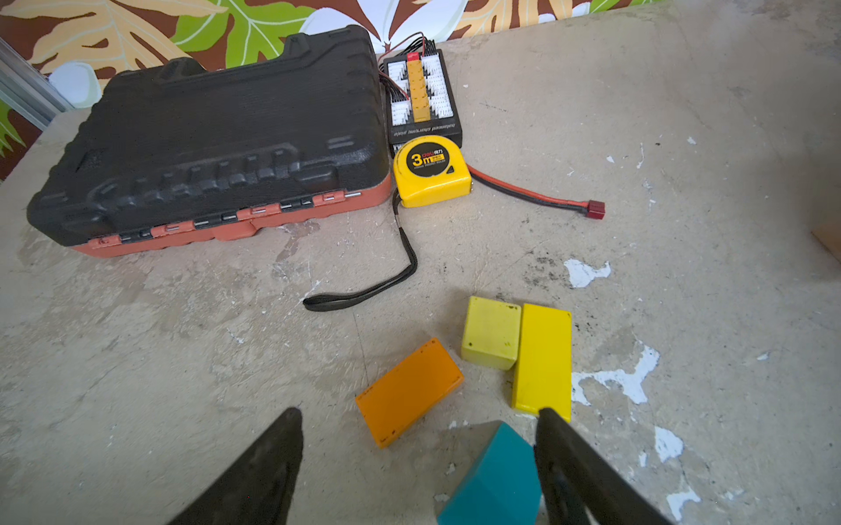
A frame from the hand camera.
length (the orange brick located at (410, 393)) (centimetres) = 5.8
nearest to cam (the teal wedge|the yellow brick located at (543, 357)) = teal wedge
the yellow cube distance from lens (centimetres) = 16.3
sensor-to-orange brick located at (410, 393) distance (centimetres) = 16.7
